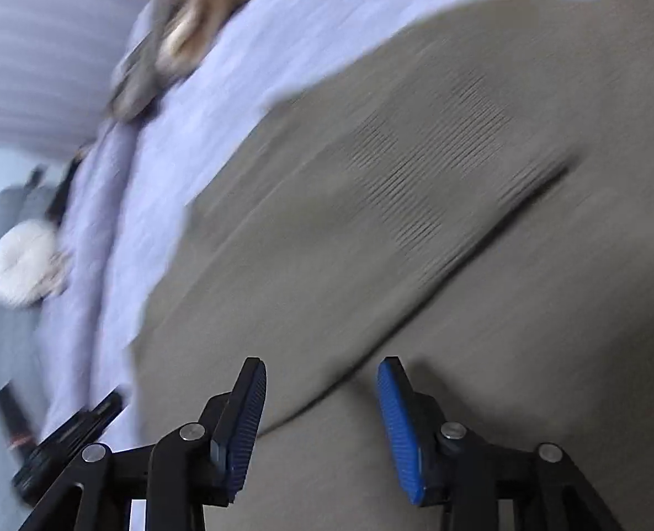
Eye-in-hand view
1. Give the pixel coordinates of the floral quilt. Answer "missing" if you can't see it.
missing
2. Which would the camera see as farther away: the sweater located at 493,236 or the spot at 574,296? Answer "missing" if you can't see it.
sweater located at 493,236
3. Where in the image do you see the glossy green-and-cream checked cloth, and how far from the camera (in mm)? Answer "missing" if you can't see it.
missing
